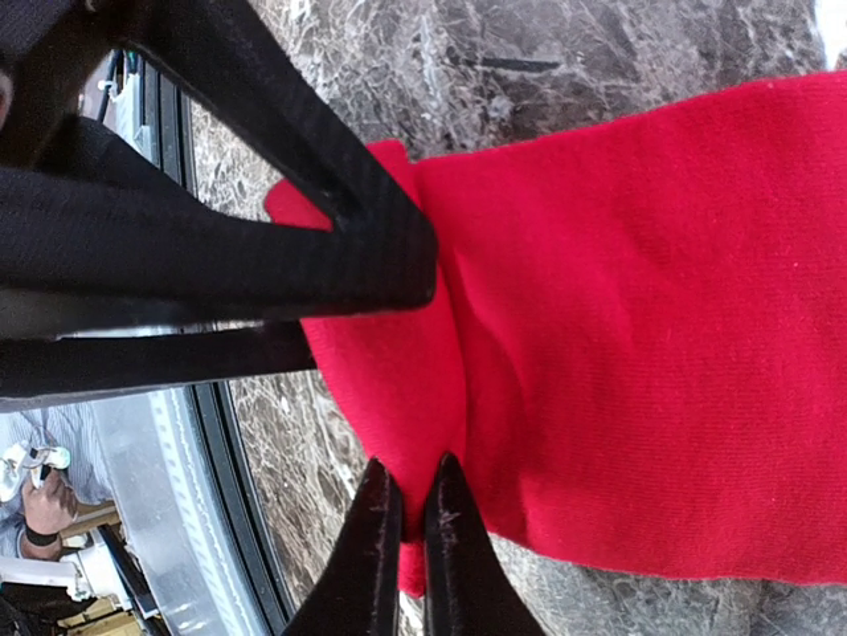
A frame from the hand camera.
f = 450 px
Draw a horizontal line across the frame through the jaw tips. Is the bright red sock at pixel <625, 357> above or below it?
Above

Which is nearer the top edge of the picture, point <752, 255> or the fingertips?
Point <752, 255>

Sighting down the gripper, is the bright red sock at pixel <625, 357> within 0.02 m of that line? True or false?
False

